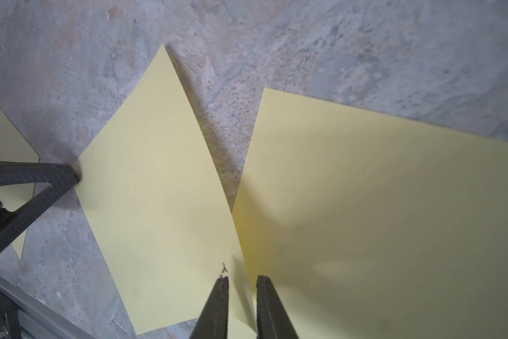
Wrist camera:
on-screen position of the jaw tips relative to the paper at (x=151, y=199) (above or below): below
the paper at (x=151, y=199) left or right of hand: left
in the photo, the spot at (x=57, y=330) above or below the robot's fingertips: below
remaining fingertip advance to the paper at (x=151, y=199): 5 cm
